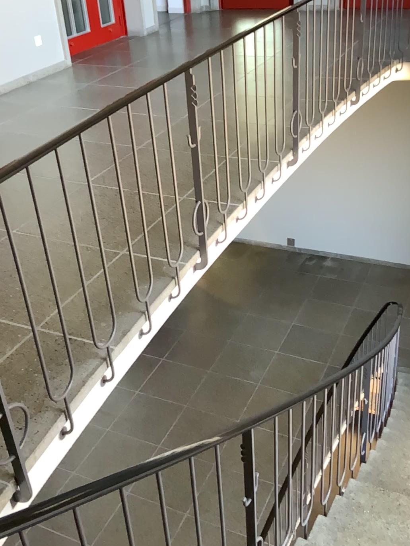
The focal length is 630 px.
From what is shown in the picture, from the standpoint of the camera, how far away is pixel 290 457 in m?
2.78

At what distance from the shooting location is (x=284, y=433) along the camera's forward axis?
2660 mm

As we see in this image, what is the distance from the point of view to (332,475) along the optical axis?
3.56 m

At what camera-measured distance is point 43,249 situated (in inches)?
73.9

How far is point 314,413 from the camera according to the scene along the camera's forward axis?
312 centimetres

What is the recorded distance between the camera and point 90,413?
7.98ft

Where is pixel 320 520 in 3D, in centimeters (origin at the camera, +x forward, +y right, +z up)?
(332, 59, -126)

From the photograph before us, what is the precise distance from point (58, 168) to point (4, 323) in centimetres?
69

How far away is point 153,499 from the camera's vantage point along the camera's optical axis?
1.86 m

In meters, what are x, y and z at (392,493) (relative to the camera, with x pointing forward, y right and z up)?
(3.86, 1.12, -1.31)

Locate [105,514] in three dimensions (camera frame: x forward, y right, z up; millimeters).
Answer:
(1710, -261, -634)

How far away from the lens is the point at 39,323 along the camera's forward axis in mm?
2482

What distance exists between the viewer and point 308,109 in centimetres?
441
